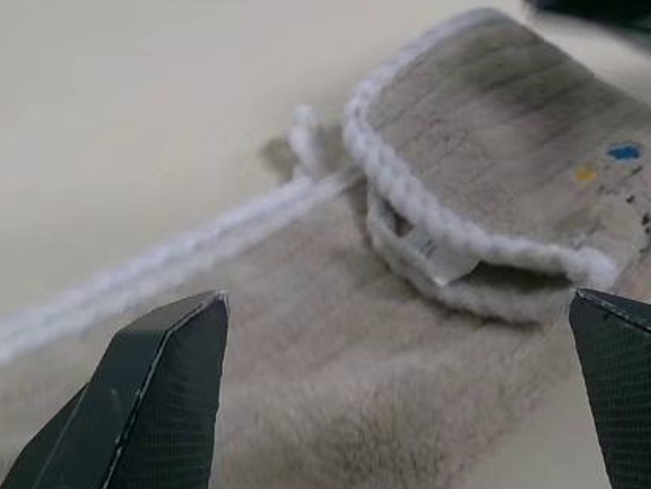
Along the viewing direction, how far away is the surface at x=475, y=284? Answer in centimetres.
It's about 17.7 centimetres away.
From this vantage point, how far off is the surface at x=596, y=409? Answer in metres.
Roughly 0.094 metres from the viewpoint.
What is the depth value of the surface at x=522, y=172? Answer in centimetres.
Depth: 20.5 centimetres.
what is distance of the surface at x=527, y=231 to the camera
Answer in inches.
The surface at x=527, y=231 sits about 7.3 inches away.
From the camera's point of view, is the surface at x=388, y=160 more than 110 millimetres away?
yes
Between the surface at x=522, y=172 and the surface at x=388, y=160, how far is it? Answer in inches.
Best guess: 1.8 inches.
